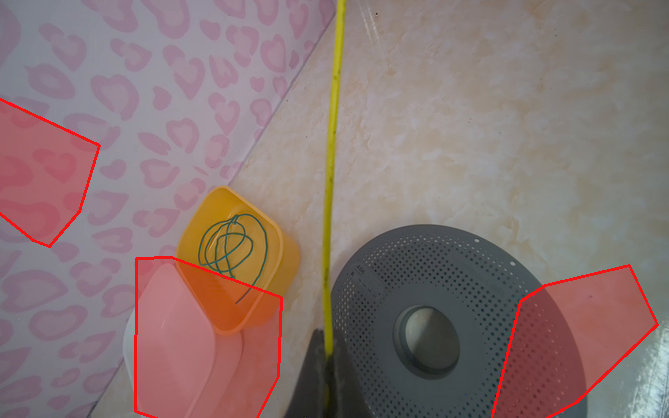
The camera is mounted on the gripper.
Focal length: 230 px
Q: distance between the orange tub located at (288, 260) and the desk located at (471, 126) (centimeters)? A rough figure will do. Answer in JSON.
{"result_cm": 31}
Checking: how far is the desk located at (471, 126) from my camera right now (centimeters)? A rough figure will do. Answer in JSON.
{"result_cm": 32}
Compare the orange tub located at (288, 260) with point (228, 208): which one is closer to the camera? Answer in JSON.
{"result": "orange tub located at (288, 260)"}
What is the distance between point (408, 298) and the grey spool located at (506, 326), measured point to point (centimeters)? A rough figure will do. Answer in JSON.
{"result_cm": 7}
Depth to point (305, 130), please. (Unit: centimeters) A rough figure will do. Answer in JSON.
{"result_cm": 48}
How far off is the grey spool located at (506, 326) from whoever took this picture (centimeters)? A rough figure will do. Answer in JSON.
{"result_cm": 18}
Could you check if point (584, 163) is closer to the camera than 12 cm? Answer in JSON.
{"result": false}
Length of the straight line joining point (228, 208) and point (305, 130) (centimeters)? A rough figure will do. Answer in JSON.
{"result_cm": 22}
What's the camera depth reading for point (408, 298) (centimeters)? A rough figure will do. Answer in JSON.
{"result_cm": 22}
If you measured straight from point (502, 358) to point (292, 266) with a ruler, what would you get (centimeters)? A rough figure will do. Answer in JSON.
{"result_cm": 25}
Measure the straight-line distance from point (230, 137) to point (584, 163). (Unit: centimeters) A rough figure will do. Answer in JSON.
{"result_cm": 59}
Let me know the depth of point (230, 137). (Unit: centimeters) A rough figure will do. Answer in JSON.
{"result_cm": 54}
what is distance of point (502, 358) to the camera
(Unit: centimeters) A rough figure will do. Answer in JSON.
{"result_cm": 18}
